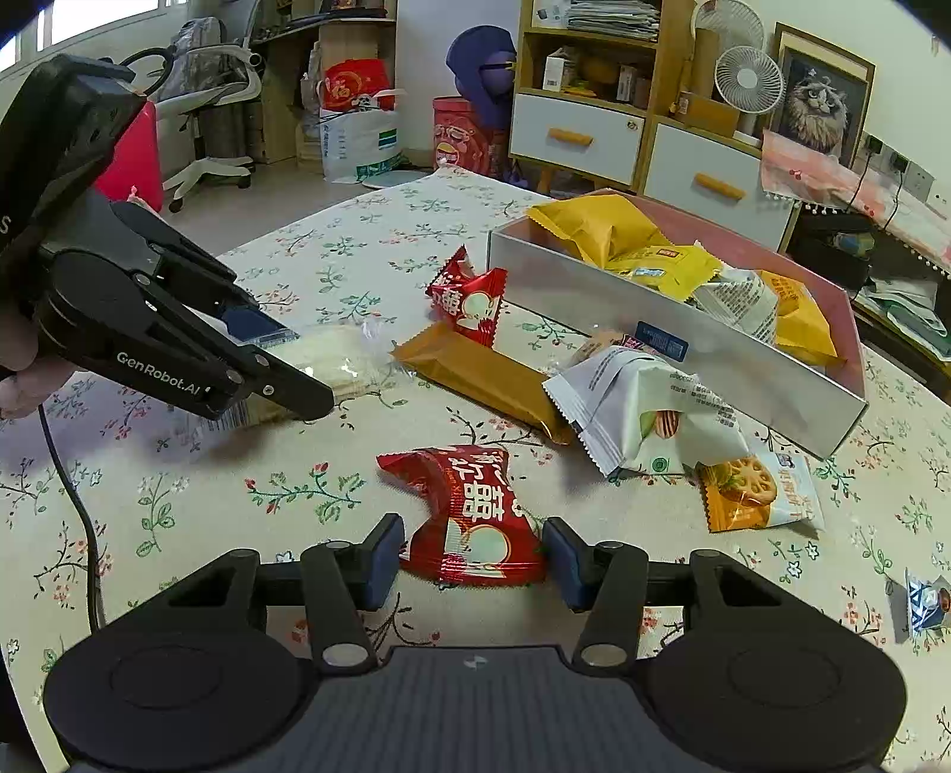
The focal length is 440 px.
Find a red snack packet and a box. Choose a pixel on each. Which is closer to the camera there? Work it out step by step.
Red snack packet: at (476, 538), depth ≈ 13.6 cm
Box: at (807, 406), depth ≈ 19.2 cm
Compare the depths: 13.6 < 19.2
Closer: red snack packet
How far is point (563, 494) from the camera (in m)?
0.183
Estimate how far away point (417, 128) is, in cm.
147.8
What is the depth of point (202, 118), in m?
1.367
